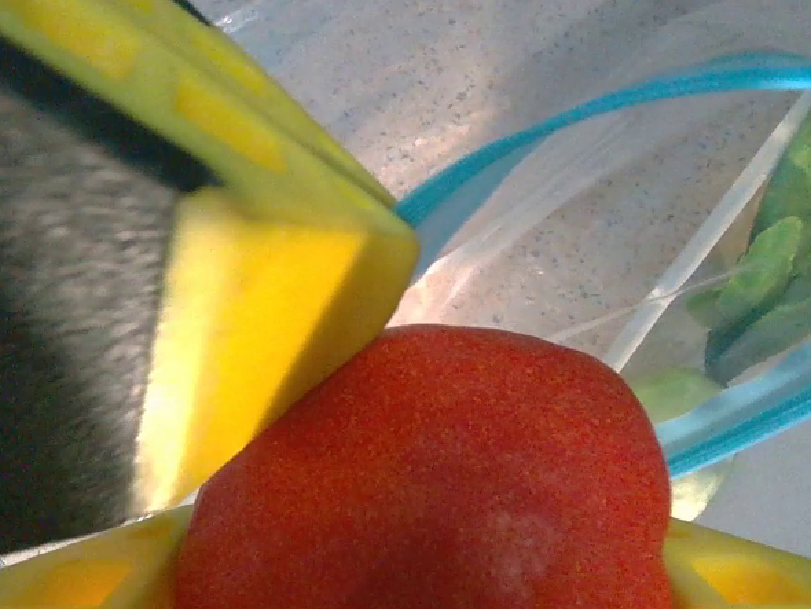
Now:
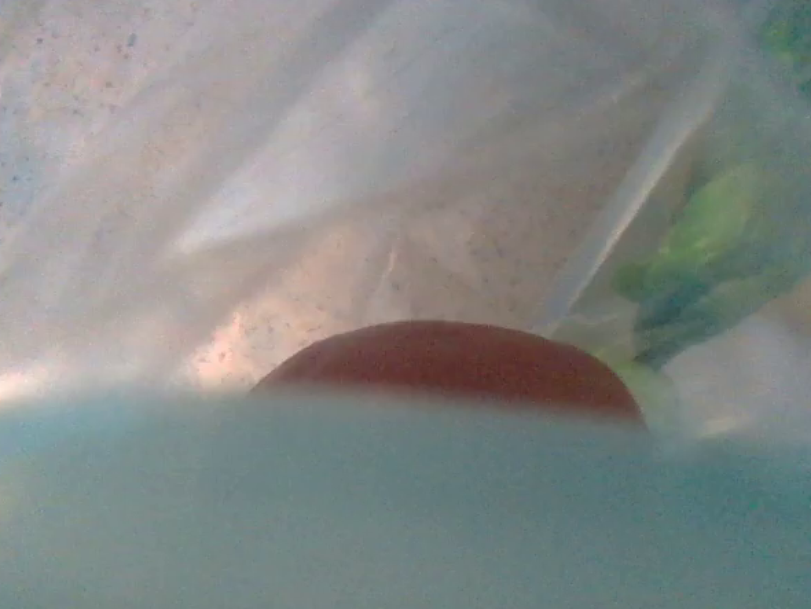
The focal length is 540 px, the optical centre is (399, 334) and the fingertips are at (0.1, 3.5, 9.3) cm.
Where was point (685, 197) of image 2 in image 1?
[749, 240]
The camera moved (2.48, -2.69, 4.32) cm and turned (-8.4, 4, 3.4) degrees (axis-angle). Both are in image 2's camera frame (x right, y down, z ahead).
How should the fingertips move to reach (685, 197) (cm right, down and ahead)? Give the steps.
Match in image 1: (749, 240)
Lens distortion: small
Without the rotation = (749, 240) rotated by (8.4, -4, -3.4) degrees = (702, 142)
Shift in y = 142 − 197 = -55 px
Pixels from centre = 142 − 334 = -192 px
Depth = (focal length × move down − pixels from centre × move ahead) ÷ shift = (540 × (-2.69) − (-192) × 4.32) ÷ (-55) = (-1452.6 − (-829.44)) ÷ (-55) = -623.16 ÷ (-55) = 11.3 cm
Right of the camera = (x − centre x) × depth ÷ focal length = (685 − 399) × 11.3 ÷ 540 = 6.0 cm
Down from the camera = (y − centre y) × depth ÷ focal length = (197 − 334) × 11.3 ÷ 540 = -2.9 cm
From the fingertips = (right, down, depth) − fingertips = (6.0, -2.9, 11.3) − (0.1, 3.5, 9.3) = (5.9, -6.4, 2.0) cm
Between the fingers? no
